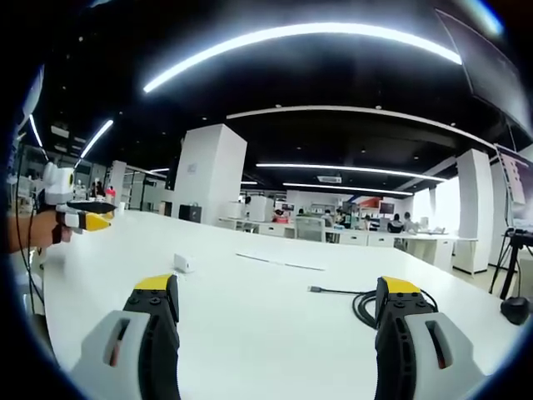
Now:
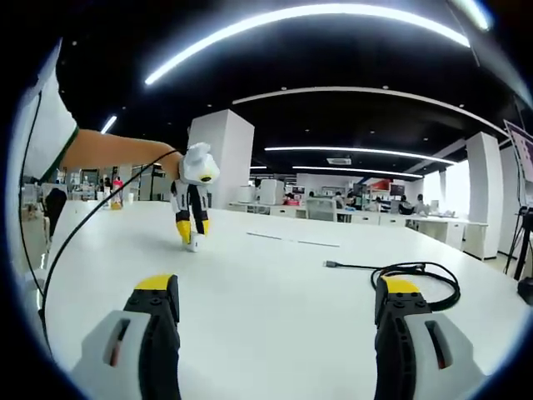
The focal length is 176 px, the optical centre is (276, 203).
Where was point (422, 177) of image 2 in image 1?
[412, 194]
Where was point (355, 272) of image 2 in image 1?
[338, 297]
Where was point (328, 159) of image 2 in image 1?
[318, 177]
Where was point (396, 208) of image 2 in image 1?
[384, 226]
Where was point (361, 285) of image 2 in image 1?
[344, 310]
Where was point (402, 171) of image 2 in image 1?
[392, 189]
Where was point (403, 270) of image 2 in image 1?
hidden
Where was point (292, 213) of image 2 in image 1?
[281, 231]
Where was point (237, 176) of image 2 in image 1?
[228, 190]
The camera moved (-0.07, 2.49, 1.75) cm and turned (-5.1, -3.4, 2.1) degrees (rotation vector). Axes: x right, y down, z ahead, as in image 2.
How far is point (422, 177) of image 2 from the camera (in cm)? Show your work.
Same point in image 1: (412, 194)
Lens distortion: too large to triangulate
Estimated depth ≈ 457.2 cm
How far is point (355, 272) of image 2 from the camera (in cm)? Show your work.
Same point in image 1: (338, 297)
Lens distortion: too large to triangulate
Estimated depth ≈ 28.1 cm
